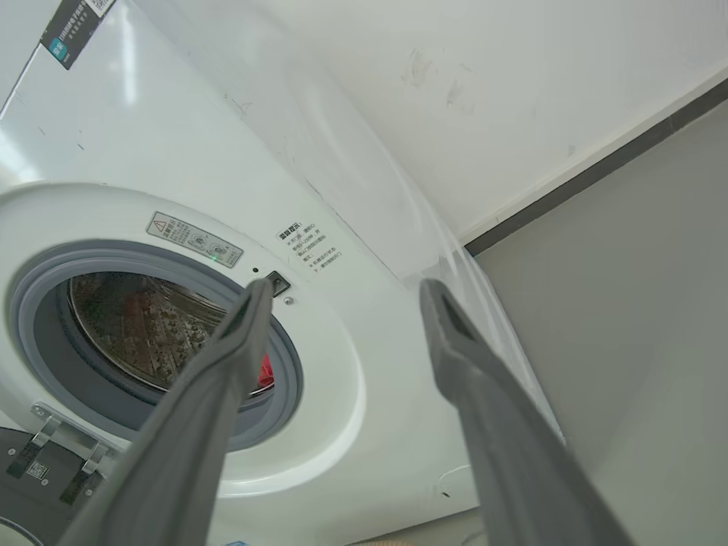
what is distance of the large white front-loading washing machine at (160, 136) to the camera
I need it in cm. Number only.
25.6
I'd like the distance from the camera to the shiny perforated steel drum at (130, 325). I need it in cm. Number only.
71.4
Is point (701, 310) further away from the camera than point (633, 284)? (Y/N)
N
